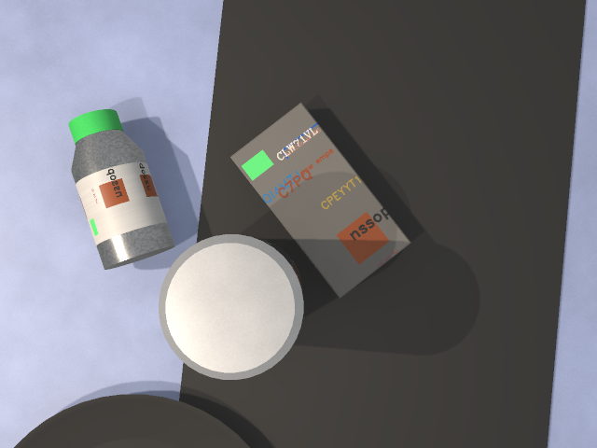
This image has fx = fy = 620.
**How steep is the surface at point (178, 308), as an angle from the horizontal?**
Approx. 0°

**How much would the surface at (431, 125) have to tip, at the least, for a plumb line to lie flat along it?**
Approx. 90°

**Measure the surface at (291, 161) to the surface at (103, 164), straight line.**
Approx. 11 cm

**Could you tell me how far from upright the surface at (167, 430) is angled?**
Approx. 71°

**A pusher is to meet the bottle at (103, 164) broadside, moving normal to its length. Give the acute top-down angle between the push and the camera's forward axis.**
Approx. 71°

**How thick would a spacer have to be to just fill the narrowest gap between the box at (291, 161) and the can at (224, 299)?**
Approx. 1 cm

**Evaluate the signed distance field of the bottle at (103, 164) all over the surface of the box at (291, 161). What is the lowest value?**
Approx. 5 cm

